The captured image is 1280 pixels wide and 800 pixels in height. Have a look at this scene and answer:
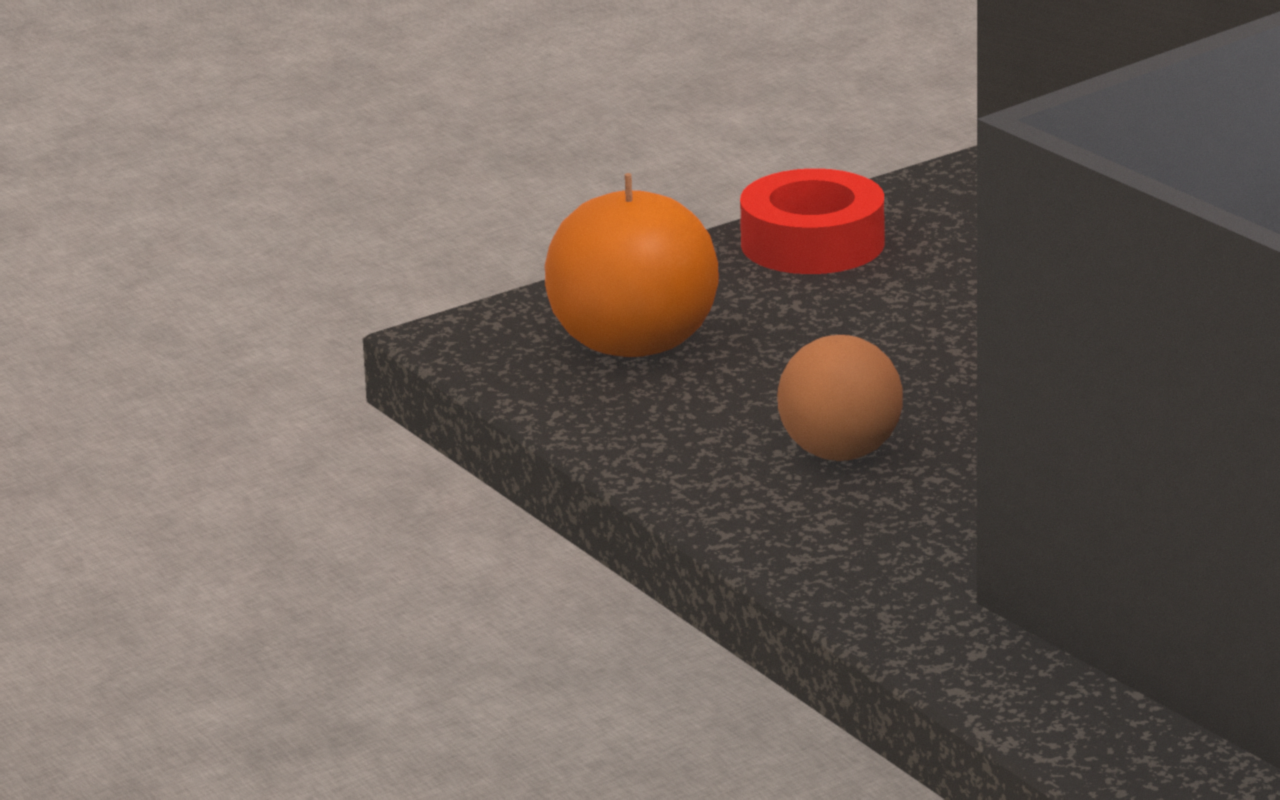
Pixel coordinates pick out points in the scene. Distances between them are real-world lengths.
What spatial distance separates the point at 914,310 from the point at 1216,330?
1.119 feet

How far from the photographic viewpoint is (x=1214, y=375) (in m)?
1.42

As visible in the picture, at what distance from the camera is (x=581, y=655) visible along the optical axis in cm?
326.3

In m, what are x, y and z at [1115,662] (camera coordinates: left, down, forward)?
(-0.149, 0.082, 1.500)

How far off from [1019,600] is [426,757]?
5.405 ft

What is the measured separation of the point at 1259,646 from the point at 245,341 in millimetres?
2334

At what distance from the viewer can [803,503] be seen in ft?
5.30

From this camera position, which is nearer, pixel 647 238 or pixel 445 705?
pixel 647 238

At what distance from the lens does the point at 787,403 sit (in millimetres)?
1626

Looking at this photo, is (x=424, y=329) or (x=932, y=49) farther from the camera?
(x=932, y=49)

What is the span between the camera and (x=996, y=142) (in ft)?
4.82

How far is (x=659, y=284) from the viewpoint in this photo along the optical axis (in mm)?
1686

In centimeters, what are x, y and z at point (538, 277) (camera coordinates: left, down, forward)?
(8.1, -9.7, 380.9)

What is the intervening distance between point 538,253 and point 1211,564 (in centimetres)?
242.0

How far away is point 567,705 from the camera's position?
10.509ft

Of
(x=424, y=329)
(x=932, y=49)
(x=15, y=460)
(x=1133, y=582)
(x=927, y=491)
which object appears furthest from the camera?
(x=932, y=49)

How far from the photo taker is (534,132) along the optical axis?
4069 mm

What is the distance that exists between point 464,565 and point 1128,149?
6.251 feet

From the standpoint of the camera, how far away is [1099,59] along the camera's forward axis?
2.89 metres

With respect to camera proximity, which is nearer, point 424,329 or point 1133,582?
point 1133,582

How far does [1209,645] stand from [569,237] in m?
0.34

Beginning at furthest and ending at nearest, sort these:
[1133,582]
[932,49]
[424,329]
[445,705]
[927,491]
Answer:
[932,49] → [445,705] → [424,329] → [927,491] → [1133,582]

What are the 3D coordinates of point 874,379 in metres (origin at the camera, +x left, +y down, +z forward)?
(-0.079, -0.007, 1.620)
